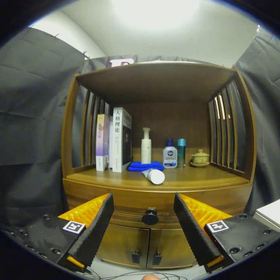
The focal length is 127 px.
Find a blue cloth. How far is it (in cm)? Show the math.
Pixel: (145, 166)
Edge pixels: (128, 166), (163, 166)
Size in pixels = 163 − 128 = 35 px
Real size ≈ 13.2 cm
Distance = focal length × real size / size in pixels = 127 × 13.2 / 35 = 47.9 cm
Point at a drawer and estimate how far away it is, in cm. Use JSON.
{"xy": [127, 202], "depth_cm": 27.5}
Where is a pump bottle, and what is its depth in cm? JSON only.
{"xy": [146, 145], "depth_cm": 52.7}
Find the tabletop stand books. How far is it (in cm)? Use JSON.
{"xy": [117, 140], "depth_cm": 43.4}
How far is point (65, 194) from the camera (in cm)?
30.0
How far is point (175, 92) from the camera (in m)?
0.500
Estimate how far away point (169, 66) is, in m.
0.310
